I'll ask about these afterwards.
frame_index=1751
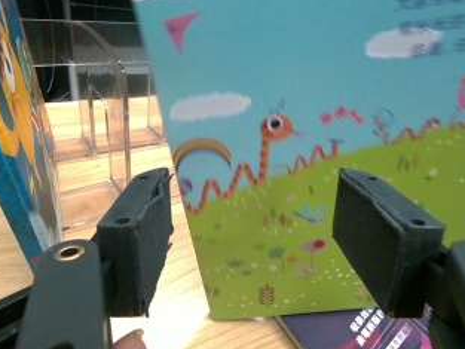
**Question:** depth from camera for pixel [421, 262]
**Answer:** about 66 mm

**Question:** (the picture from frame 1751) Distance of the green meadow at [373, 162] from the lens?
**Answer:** about 154 mm

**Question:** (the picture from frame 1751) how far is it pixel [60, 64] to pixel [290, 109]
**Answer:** about 264 mm

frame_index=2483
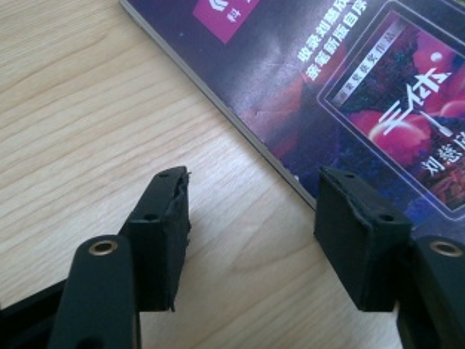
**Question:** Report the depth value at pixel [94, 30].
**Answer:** about 158 mm

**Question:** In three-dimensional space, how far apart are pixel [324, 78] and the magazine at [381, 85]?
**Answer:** about 20 mm

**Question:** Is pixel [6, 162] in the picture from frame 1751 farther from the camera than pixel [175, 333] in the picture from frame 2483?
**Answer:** yes

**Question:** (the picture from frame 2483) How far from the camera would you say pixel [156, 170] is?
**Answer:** about 120 mm

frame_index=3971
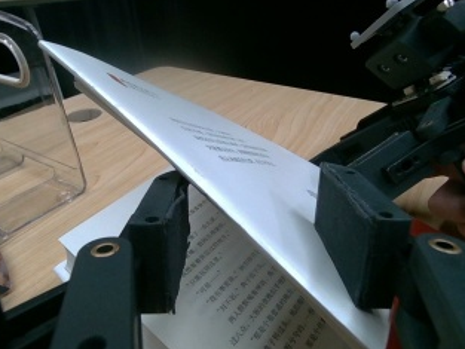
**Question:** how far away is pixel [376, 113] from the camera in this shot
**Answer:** about 244 mm

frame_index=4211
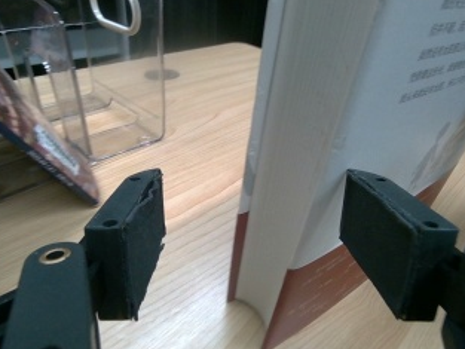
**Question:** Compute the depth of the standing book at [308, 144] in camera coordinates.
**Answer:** about 108 mm

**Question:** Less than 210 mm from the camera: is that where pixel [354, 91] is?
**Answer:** yes

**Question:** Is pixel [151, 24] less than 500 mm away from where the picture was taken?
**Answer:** yes

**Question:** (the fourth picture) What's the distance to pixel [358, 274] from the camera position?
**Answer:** about 192 mm

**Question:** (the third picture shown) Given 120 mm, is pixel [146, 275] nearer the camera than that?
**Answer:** yes

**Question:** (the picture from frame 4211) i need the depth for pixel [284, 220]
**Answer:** about 129 mm

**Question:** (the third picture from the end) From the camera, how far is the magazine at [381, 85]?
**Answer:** about 112 mm

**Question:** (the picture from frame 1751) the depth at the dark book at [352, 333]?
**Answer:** about 192 mm

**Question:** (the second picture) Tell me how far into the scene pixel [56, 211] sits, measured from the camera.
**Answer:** about 111 mm

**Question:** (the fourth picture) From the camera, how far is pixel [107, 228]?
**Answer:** about 63 mm

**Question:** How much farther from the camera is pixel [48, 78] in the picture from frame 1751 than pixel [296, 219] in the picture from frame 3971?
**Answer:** 1489 mm

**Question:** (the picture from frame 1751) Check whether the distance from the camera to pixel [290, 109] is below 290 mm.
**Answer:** yes

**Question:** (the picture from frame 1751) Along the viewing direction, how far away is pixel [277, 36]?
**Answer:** about 128 mm

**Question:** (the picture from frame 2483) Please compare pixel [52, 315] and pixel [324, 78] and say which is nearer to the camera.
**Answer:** pixel [52, 315]

